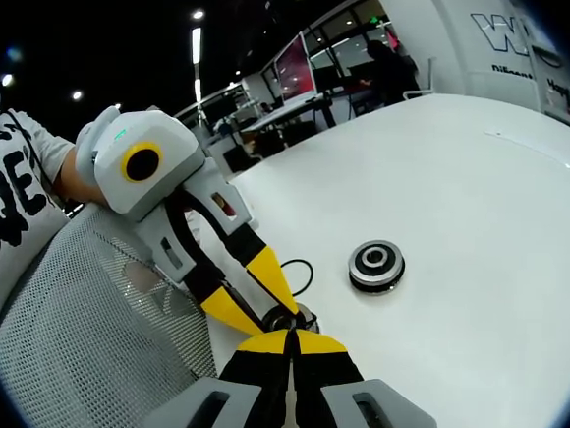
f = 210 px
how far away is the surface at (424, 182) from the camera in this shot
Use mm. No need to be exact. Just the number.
214
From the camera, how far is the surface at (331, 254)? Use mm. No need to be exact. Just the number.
187
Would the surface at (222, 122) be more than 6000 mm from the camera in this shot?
No
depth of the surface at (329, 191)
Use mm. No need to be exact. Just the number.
284
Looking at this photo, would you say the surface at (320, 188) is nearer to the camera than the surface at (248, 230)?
No
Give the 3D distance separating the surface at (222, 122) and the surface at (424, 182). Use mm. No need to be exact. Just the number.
3558
